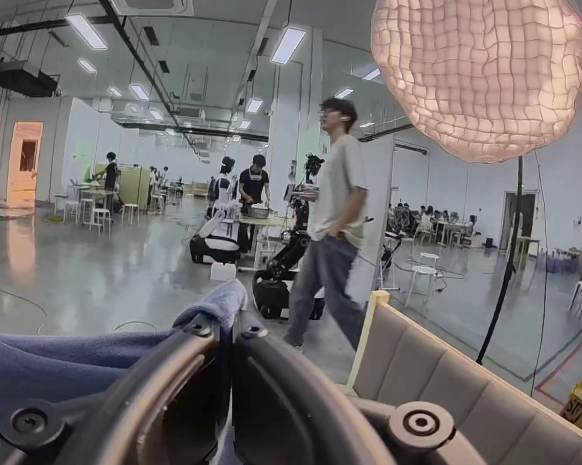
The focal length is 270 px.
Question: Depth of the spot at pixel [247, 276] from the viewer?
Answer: Maybe 3505 millimetres.

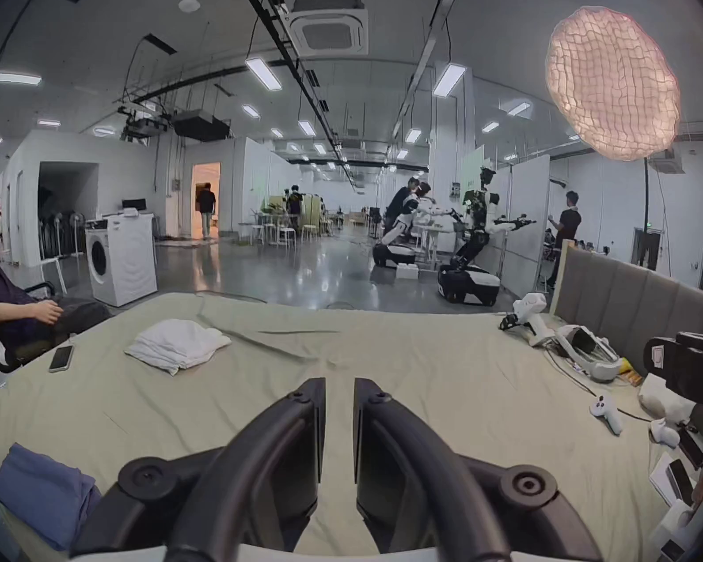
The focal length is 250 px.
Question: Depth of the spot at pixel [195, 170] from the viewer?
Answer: Maybe 6014 millimetres.

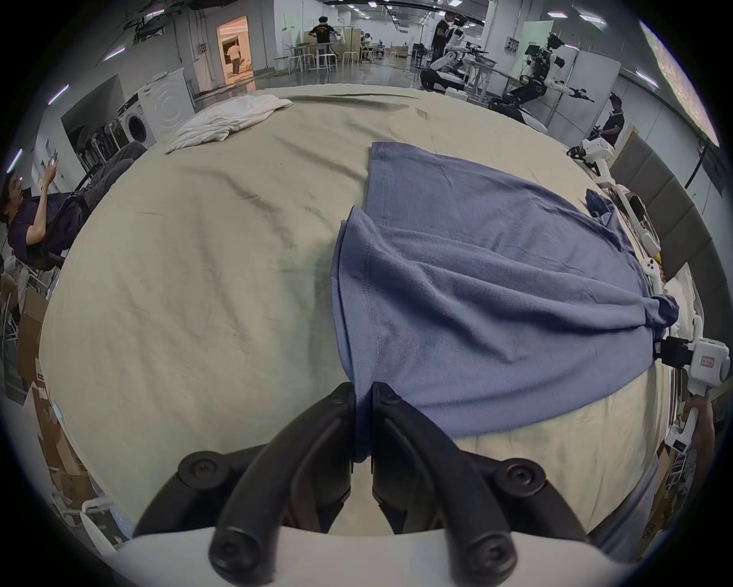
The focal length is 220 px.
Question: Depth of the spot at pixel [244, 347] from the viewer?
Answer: Maybe 133 millimetres.

